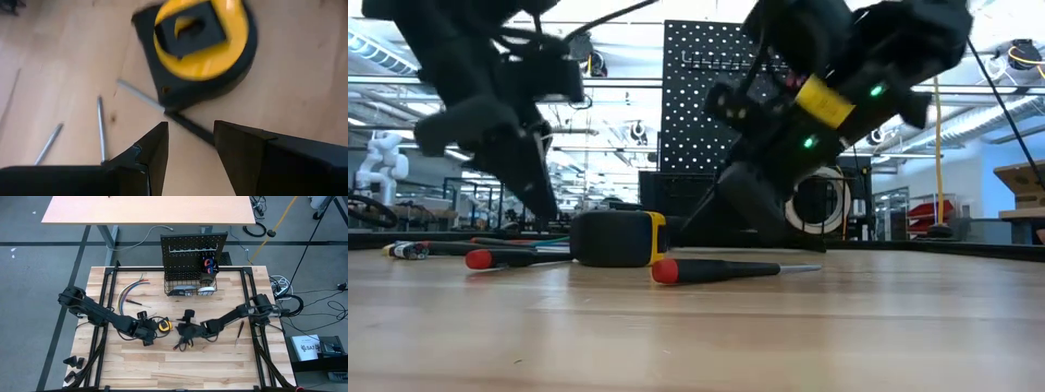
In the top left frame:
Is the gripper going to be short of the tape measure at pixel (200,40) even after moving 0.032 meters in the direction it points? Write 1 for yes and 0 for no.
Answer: 0
